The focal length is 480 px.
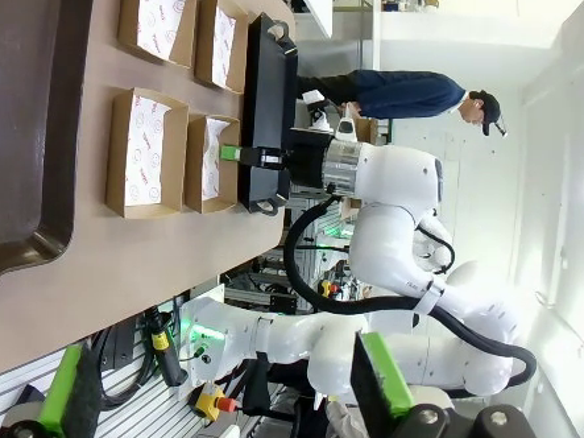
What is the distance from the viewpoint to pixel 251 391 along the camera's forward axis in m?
2.395

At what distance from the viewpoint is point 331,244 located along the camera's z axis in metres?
2.876

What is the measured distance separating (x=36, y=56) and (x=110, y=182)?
0.178 m

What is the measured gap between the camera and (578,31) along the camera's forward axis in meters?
3.179

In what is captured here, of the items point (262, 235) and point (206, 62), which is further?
point (262, 235)

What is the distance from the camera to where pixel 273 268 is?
3.043 m

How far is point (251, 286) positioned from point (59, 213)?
8.499 feet

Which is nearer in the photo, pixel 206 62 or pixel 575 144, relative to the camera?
pixel 206 62

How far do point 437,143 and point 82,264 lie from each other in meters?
4.931

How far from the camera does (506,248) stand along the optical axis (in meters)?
4.830

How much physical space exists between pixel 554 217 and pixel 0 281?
4331 mm

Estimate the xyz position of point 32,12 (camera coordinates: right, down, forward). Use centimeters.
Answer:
(-22.4, -18.0, 34.7)

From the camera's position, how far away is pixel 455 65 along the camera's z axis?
4.318 meters

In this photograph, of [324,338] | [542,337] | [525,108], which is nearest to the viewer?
[324,338]

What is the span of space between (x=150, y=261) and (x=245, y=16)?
476 mm

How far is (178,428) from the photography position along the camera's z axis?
1060 mm

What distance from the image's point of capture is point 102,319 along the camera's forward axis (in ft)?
1.676

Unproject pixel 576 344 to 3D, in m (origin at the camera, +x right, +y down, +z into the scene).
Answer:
(2.114, 0.939, 3.025)

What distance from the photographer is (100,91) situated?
1.542 ft

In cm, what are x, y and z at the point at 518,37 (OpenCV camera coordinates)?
(207.1, -157.1, 375.4)

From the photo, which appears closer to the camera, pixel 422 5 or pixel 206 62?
pixel 206 62

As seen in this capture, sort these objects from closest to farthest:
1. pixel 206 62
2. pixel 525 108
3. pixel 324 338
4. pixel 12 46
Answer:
pixel 12 46
pixel 206 62
pixel 324 338
pixel 525 108

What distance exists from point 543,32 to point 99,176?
4.363m
